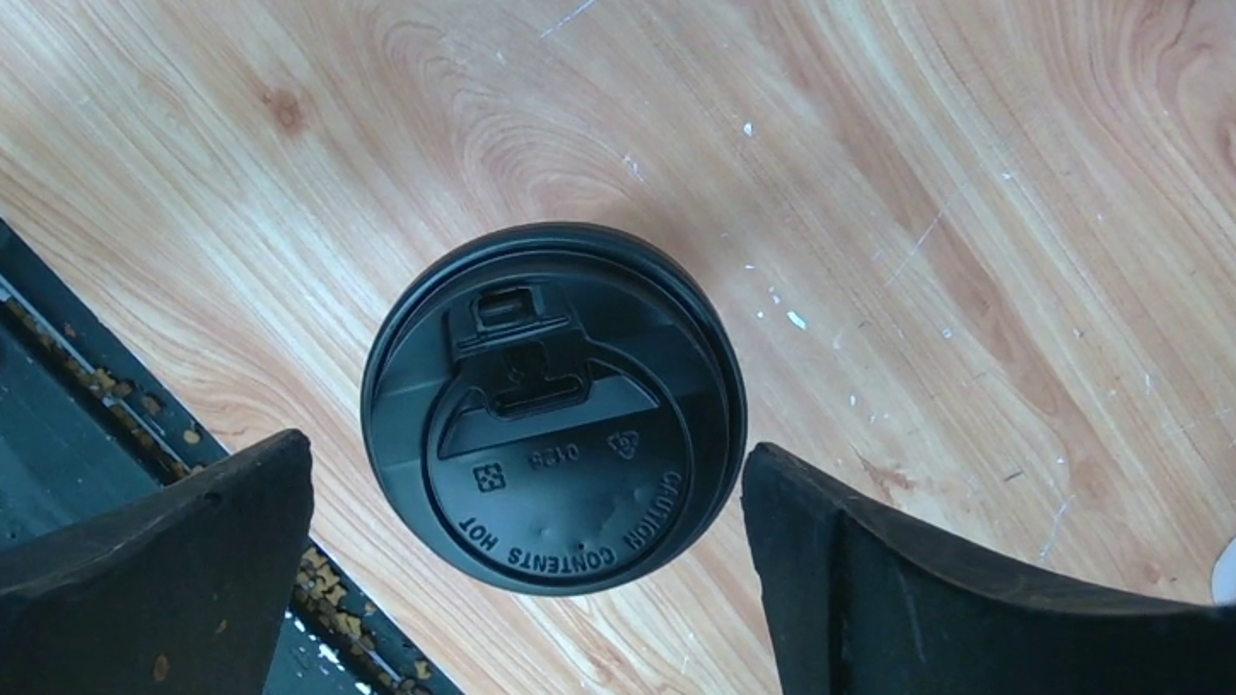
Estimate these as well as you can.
Query: Depth estimate for the black lid at x=553, y=419, please. (in m) No need to be exact. Just the number.
Result: 0.15
Query: Before I do anything, I need to know how wide the black lid at x=553, y=419 is. (in m) No need to be exact. Just the number.
Result: 0.08
